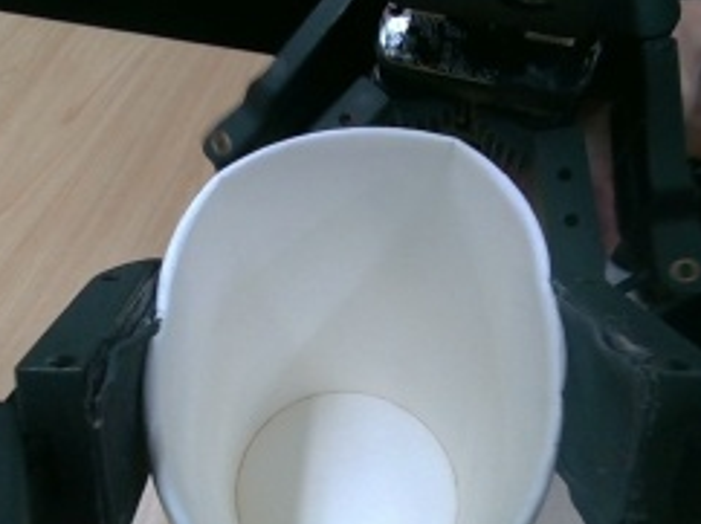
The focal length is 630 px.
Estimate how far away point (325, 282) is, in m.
0.128
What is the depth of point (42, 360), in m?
0.074
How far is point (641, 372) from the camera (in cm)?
7.3
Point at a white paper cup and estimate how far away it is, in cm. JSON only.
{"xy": [357, 366], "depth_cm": 14.3}
